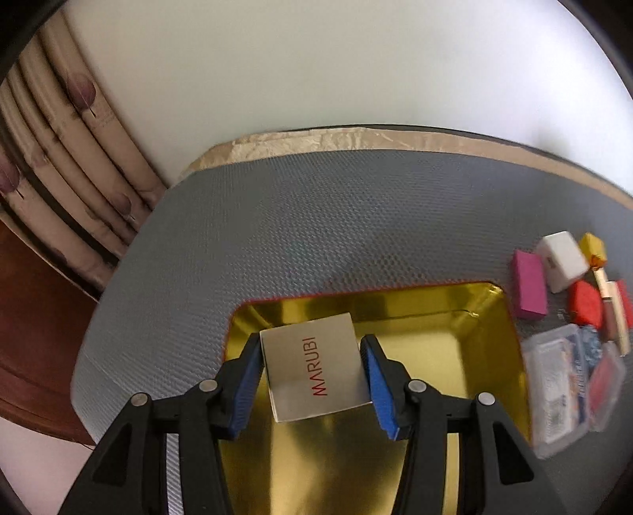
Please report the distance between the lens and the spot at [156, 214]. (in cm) ~34.0 centimeters
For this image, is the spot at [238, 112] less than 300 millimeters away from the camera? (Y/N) N
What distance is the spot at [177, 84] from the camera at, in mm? ~336 millimeters
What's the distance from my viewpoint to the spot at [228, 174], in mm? ~344 millimeters
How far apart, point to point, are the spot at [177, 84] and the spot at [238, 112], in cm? ~16.4 centimeters
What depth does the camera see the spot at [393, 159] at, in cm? ~27.9 centimeters
